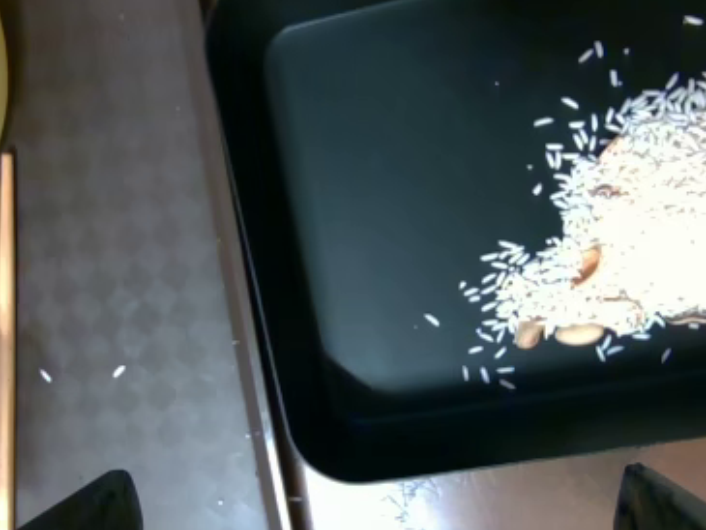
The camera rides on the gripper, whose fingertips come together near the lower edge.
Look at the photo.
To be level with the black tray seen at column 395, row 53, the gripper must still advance 190mm.
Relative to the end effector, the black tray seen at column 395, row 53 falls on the right.
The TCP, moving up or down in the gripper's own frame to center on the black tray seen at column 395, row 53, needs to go 55mm up.
